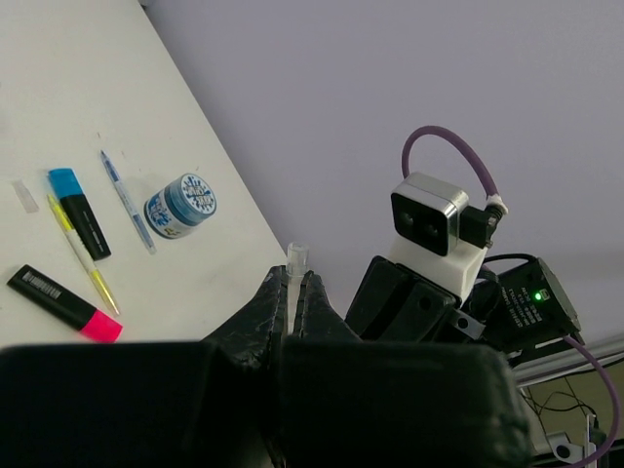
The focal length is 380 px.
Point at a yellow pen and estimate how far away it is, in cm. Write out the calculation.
Location: (72, 236)
Edges: (48, 195), (117, 314)
Apparent size = √((117 - 48)² + (314 - 195)²) = 138 px
Actual size ≈ 14.2 cm
Depth = focal length · actual size / apparent size = 380 · 14.2 / 138 = 39.1 cm
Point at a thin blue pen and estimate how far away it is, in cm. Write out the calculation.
Location: (113, 175)
Edges: (101, 151), (154, 253)
Apparent size = √((154 - 101)² + (253 - 151)²) = 115 px
Actual size ≈ 14.6 cm
Depth = focal length · actual size / apparent size = 380 · 14.6 / 115 = 48.2 cm
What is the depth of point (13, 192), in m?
0.366
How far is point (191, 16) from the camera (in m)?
0.759
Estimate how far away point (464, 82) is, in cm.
64.8
